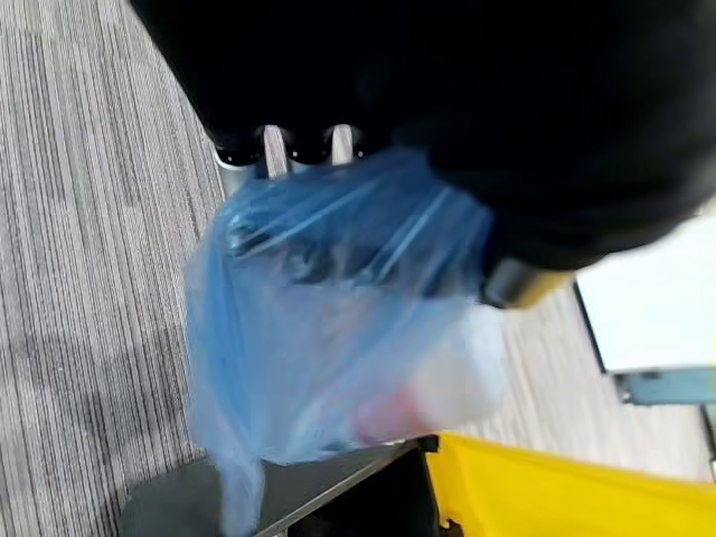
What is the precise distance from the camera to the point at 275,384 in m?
0.127

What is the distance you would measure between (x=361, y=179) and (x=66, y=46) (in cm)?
75.9

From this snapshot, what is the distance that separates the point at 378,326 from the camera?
0.120 meters

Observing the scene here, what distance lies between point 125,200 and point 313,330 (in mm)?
608

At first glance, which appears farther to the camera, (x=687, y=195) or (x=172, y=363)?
(x=172, y=363)

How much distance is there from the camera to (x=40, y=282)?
482 millimetres

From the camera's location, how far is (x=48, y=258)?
0.493 meters

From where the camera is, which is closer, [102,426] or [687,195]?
[687,195]

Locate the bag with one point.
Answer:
(326, 302)

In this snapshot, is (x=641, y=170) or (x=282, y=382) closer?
(x=641, y=170)

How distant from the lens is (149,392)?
537 millimetres

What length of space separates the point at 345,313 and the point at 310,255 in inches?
0.91

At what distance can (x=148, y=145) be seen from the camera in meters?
0.619

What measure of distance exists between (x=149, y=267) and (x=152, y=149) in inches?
8.61

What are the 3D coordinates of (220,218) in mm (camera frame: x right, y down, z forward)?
(-49, -24, 122)

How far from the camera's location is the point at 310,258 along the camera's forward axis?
0.119 metres

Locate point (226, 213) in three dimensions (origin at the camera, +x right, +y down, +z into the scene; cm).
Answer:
(-4.7, -2.6, 12.0)

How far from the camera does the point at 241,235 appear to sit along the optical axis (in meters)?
0.121
